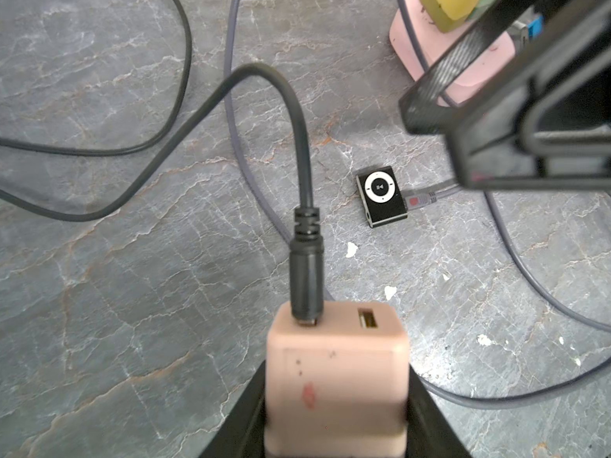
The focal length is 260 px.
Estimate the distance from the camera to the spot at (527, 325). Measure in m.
About 0.197 metres.

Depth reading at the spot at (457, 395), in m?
I'd say 0.179 metres.

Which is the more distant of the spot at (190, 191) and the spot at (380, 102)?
Probably the spot at (380, 102).

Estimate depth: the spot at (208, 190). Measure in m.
Roughly 0.186 metres.

